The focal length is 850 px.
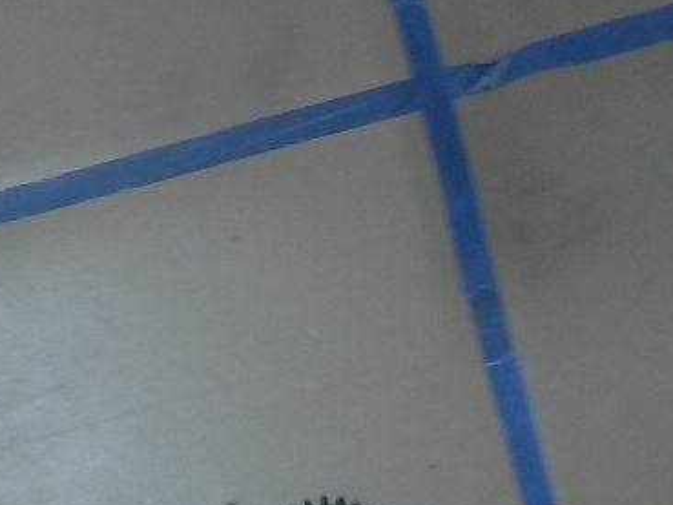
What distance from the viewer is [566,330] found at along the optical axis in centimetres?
26.6

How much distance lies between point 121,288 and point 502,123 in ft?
0.42

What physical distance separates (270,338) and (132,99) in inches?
3.35

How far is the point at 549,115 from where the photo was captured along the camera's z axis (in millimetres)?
259

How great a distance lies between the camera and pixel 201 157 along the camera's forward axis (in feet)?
0.85

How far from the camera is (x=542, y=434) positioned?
26.9 cm

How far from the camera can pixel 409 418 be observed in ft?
0.88

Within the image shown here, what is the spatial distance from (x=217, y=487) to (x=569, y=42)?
174 millimetres

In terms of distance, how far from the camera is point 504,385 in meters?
0.27

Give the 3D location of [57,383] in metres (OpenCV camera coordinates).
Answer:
(-0.089, 0.042, 0.264)

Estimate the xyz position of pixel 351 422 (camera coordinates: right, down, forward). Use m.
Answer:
(0.004, 0.053, 0.267)

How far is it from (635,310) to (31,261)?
7.35 inches

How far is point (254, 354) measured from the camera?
265 millimetres

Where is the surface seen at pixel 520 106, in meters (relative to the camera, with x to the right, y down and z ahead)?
(0.054, -0.043, 0.259)

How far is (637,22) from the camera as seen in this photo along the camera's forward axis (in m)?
0.26

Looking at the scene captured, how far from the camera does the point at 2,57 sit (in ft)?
0.83

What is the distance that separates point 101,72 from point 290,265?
0.271ft

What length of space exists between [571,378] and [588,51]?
0.10 m
